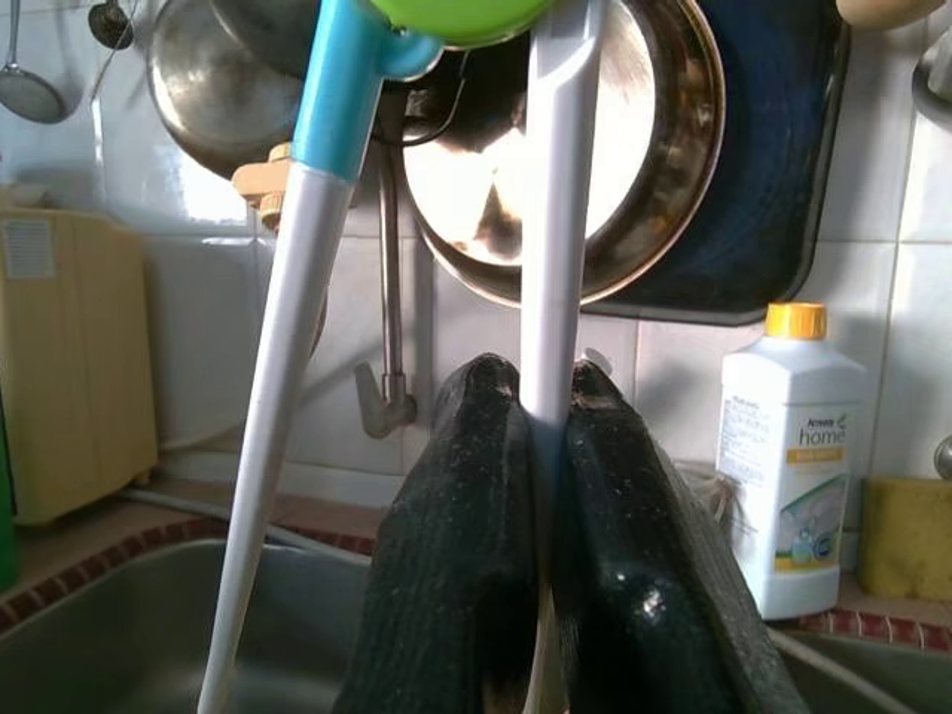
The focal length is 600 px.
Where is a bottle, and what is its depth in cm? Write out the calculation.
Location: (784, 463)
Edge pixels: (779, 620), (799, 302)
Size in pixels = √((799 − 779)² + (620 − 302)²) = 319 px
Physical size ≈ 22.6 cm
Depth = focal length × physical size / size in pixels = 600 × 22.6 / 319 = 42.5 cm
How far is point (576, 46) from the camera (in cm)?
7.2
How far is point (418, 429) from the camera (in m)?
0.581
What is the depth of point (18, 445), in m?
0.478
